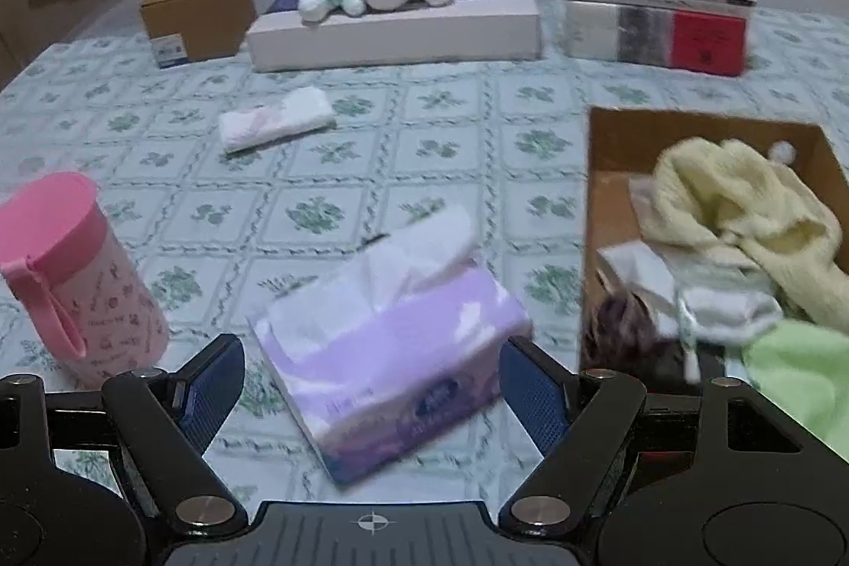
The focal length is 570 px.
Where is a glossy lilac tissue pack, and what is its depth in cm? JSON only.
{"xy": [383, 350], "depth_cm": 28.8}
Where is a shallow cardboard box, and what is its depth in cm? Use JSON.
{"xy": [626, 140], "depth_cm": 44.2}
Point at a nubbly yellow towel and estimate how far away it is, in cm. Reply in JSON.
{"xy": [740, 209], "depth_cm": 34.1}
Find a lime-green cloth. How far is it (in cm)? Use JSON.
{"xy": [817, 375], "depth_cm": 24.0}
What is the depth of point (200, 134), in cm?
62.0
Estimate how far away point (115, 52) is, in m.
0.869
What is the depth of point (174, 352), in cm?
39.9
